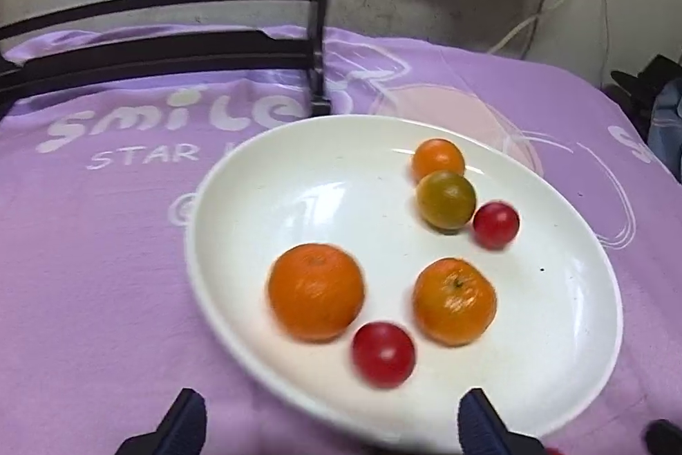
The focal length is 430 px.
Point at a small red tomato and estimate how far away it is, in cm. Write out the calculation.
Pixel: (381, 346)
Endpoints: (383, 322), (383, 387)
Size in pixels = 387 - 322 = 65 px
True size ≈ 2.8 cm
Distance = focal length · true size / size in pixels = 430 · 2.8 / 65 = 18.5 cm
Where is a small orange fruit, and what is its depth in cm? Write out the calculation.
Pixel: (316, 287)
Endpoints: (315, 243), (315, 341)
Size in pixels = 341 - 243 = 98 px
True size ≈ 4.4 cm
Distance = focal length · true size / size in pixels = 430 · 4.4 / 98 = 19.3 cm
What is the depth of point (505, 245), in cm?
27.0
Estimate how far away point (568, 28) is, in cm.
88.1
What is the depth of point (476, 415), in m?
0.10
